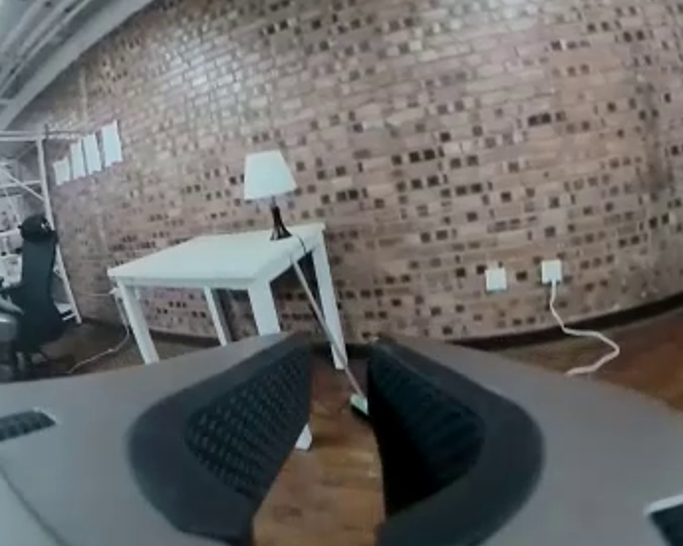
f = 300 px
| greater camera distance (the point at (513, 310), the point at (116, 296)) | the point at (116, 296) |
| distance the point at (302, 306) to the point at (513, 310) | 1.00 metres |
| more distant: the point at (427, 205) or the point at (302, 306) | the point at (302, 306) |
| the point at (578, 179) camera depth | 0.99 metres |
